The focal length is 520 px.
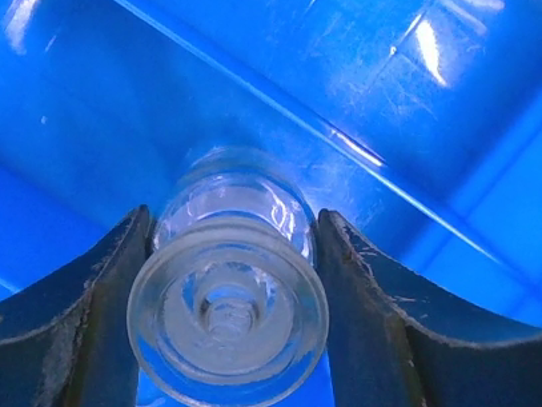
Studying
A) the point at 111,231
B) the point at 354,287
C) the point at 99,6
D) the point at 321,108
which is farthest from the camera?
the point at 321,108

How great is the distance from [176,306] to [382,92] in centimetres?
12.1

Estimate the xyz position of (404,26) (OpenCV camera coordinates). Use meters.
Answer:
(0.048, -0.064, 0.186)

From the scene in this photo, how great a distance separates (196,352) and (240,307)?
0.014m

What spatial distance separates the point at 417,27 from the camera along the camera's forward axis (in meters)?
0.186

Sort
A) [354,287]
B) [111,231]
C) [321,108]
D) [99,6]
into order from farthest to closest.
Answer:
1. [321,108]
2. [99,6]
3. [111,231]
4. [354,287]

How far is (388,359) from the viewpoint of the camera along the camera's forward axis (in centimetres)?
8.2

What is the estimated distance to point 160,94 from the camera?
18.6 centimetres

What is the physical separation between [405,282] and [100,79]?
5.33 inches

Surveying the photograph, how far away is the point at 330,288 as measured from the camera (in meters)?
0.133

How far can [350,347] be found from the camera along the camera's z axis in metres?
0.110

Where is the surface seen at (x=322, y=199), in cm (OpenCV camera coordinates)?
(2.0, -0.2, 20.8)

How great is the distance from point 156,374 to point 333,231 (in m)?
0.052

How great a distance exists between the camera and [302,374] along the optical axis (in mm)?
118

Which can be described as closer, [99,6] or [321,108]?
[99,6]

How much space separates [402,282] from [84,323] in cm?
5.4

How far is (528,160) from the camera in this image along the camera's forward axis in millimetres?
184

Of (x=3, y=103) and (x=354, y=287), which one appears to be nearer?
(x=354, y=287)

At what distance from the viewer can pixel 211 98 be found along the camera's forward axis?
7.42 inches

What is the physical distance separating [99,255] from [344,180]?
0.118 m

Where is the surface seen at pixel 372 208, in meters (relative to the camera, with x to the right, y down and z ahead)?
(0.040, 0.002, 0.209)

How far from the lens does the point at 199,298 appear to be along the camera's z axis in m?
0.112

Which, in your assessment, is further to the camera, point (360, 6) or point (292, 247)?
point (360, 6)
